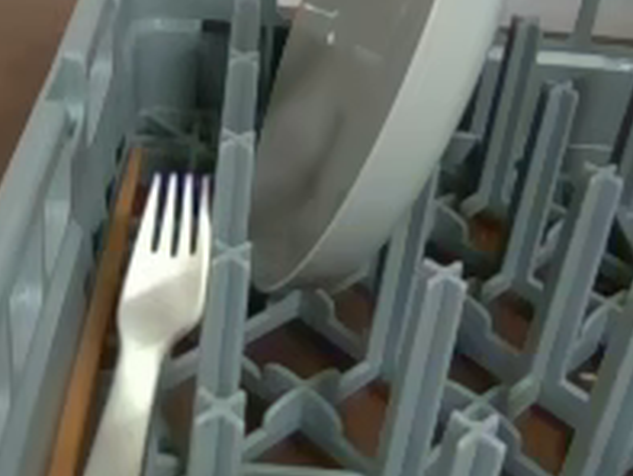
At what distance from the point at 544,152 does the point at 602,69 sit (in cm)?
9.5

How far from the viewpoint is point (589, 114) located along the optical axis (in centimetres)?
46.7

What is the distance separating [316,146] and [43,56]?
0.722 ft

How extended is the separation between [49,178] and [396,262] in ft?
0.372

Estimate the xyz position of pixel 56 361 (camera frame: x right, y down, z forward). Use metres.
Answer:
(-0.072, 0.034, 0.290)

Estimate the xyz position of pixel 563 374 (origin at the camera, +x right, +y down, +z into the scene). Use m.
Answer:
(0.079, 0.043, 0.354)

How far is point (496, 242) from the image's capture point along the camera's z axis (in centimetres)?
43.5

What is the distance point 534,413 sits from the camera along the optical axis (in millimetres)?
357

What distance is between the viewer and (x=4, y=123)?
0.475 meters

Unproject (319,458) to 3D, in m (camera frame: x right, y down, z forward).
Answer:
(0.000, 0.064, 0.320)

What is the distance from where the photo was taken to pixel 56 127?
28.5cm

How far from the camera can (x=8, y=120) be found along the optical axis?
478 mm

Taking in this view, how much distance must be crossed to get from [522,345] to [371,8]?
131mm

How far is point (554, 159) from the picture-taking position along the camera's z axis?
0.378 meters

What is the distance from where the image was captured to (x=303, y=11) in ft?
1.415

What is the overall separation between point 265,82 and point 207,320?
20.6 centimetres

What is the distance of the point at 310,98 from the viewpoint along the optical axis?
397 mm

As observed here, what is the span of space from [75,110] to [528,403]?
0.174 m
